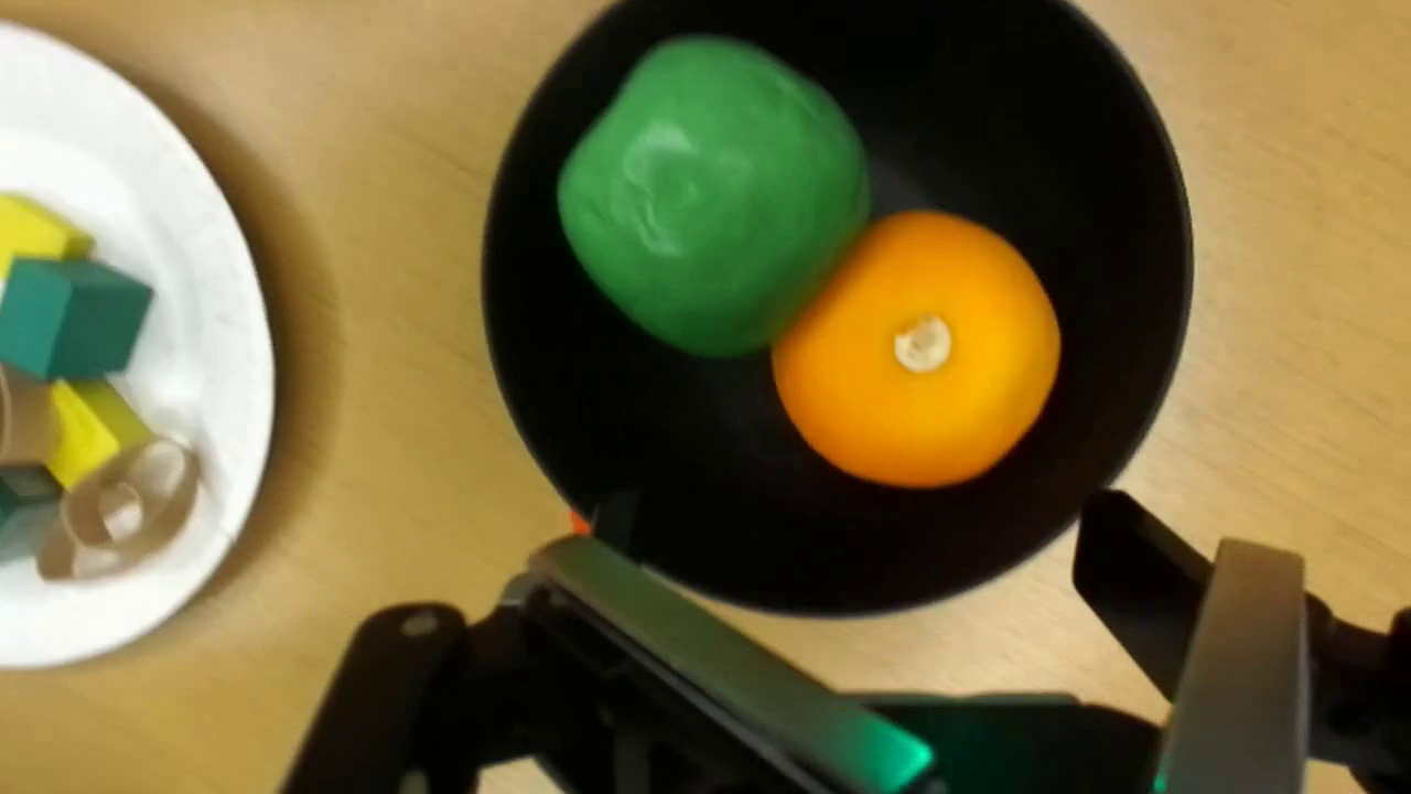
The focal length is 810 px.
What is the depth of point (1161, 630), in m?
0.135
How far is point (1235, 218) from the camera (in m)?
0.250
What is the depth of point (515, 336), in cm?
22.7
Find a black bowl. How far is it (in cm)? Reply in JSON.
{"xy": [661, 442], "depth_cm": 25.9}
